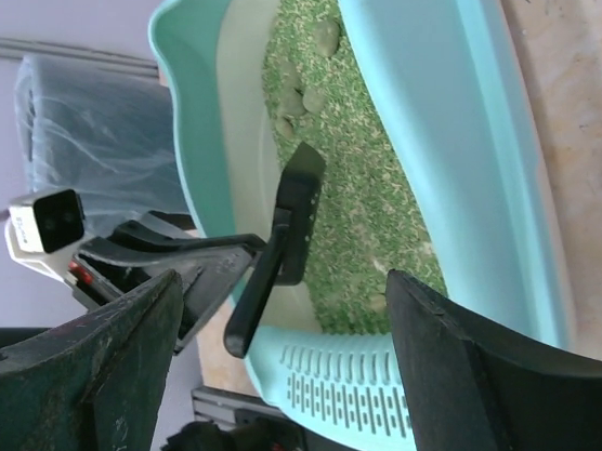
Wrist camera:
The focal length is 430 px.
### Tell me the distance between the camera and the point at (167,284). Tell me briefly.
Approximately 13.0 cm.

### Determine whether the point at (106,162) or the point at (22,121) is closer to the camera. Answer in a sentence.
The point at (106,162) is closest.

### So how far away from us is the point at (361,155) in this picture? Answer in a sentence.
It's roughly 43.2 cm from the lens.

### If I drew a straight line from the point at (106,162) to the point at (22,121), how long would it be? Answer in a sentence.
I get 24.5 cm.

### Tell me how far into the scene the point at (159,90) sits, measured from the camera. Tell me briefly.
53.0 cm or so.

### How far is the point at (75,81) from where the picture was taken? Answer in a sentence.
The point at (75,81) sits about 44.8 cm away.

### What's the range from the camera to the point at (519,370)? Tell me briefly.
Roughly 6.6 cm.

